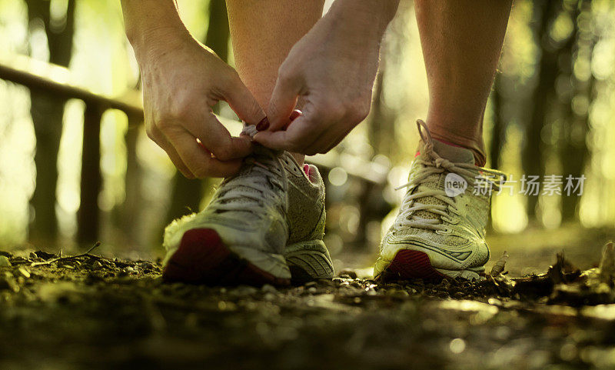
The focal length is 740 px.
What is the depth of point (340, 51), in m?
0.762
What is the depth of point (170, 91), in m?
0.776
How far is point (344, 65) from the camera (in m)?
0.761
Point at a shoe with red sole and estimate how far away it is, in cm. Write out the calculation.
Location: (254, 228)
Edges: (163, 271), (323, 196)
Apparent size = sqrt((323 - 163)**2 + (271 - 196)**2) = 177 px
Real size ~ 19.0 cm
Depth = focal length * real size / apparent size = 740 * 19.0 / 177 = 79.4 cm
